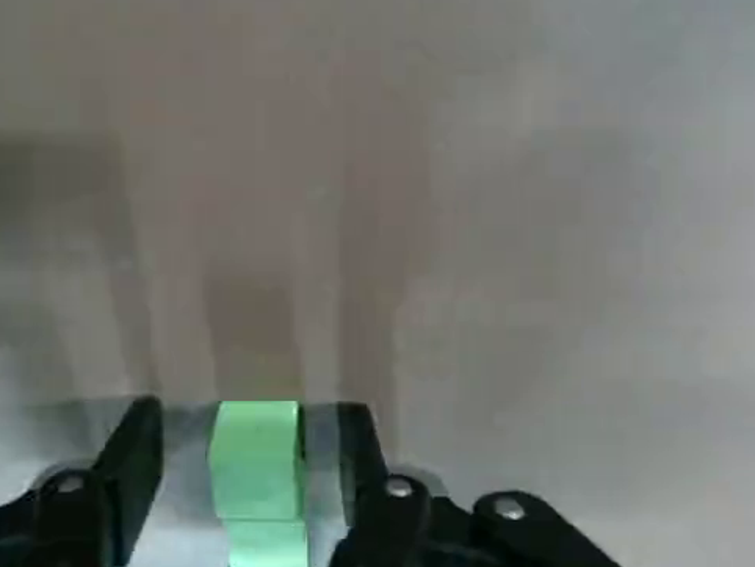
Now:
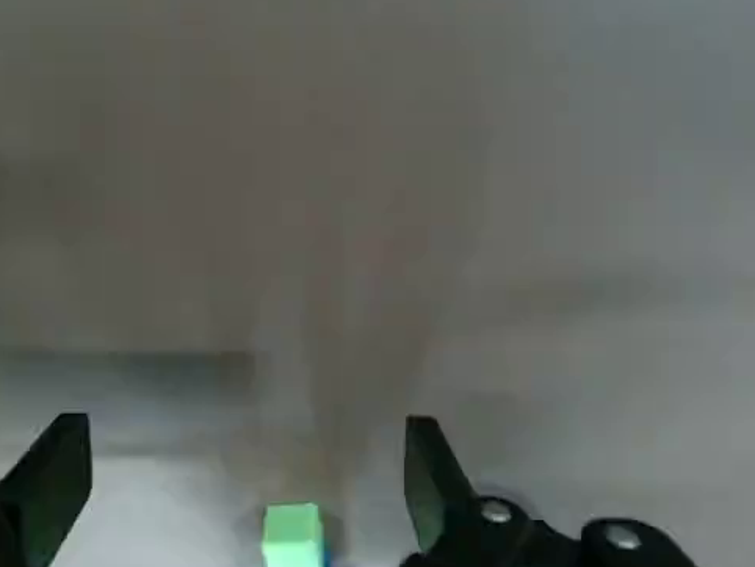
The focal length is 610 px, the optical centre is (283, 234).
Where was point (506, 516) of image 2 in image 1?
on the gripper
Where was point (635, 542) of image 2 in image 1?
on the gripper
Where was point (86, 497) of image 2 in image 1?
on the gripper
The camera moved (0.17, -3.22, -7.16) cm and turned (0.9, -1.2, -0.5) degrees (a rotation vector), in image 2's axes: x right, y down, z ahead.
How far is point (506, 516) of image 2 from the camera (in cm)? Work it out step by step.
Match in image 1: it moves with the camera, so can't triangulate
Depth ≈ 9.7 cm
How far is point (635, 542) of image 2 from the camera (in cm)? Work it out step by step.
Match in image 1: it moves with the camera, so can't triangulate
Depth ≈ 9.0 cm
